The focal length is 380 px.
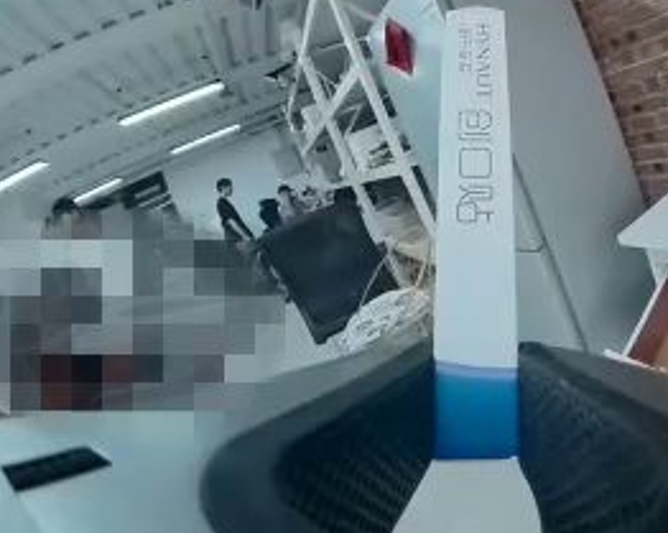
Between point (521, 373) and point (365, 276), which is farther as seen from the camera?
point (365, 276)

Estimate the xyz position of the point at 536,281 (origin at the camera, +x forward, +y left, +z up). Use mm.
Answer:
(1040, -581, -68)

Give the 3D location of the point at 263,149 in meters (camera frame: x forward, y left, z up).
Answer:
(4.699, 0.889, 1.367)

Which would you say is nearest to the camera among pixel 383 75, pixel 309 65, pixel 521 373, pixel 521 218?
pixel 521 373

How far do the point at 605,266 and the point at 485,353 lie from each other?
4.080ft

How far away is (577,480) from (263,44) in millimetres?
5125

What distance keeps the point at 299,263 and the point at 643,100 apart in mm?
1584

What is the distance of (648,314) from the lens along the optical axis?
0.638 m

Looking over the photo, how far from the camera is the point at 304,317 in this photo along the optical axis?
193.4 centimetres

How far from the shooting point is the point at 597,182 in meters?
0.991

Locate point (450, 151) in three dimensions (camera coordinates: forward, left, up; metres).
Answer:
(0.102, -0.032, 0.032)

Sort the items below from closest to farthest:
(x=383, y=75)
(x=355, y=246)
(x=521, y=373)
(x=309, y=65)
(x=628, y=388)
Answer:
1. (x=628, y=388)
2. (x=521, y=373)
3. (x=383, y=75)
4. (x=355, y=246)
5. (x=309, y=65)

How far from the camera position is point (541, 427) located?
0.085 metres

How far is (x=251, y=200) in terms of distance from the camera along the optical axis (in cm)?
476.9

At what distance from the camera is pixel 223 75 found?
4494 millimetres

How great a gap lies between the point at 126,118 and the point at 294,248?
3376 mm

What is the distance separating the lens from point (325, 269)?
1.893m

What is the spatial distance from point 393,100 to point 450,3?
19.70 inches

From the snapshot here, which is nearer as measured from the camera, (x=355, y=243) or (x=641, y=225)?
(x=641, y=225)

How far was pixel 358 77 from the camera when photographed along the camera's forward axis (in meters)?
1.445

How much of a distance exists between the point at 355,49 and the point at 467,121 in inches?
56.39

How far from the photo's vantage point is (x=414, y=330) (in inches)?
58.92

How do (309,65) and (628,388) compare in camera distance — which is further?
(309,65)
